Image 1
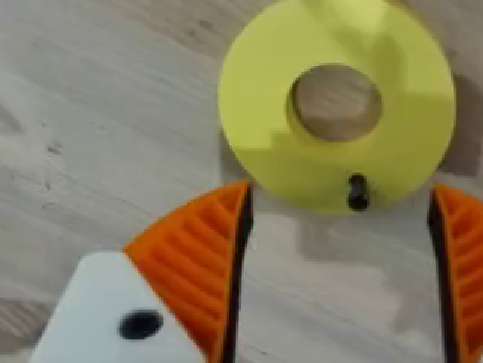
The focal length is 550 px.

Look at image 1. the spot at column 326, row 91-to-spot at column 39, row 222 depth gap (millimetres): 71
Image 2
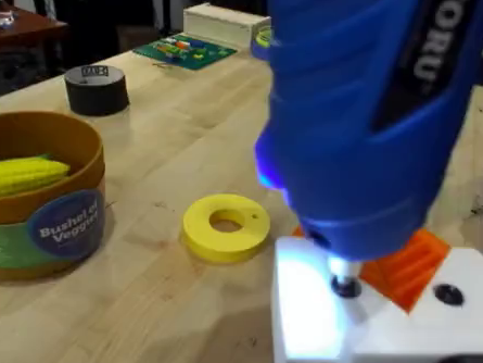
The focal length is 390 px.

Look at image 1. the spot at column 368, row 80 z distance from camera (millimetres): 210
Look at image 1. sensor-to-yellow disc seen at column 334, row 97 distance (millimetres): 216
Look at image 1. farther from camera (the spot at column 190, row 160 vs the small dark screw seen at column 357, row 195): spot at column 190, row 160
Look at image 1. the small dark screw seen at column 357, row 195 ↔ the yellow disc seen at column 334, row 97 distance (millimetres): 41
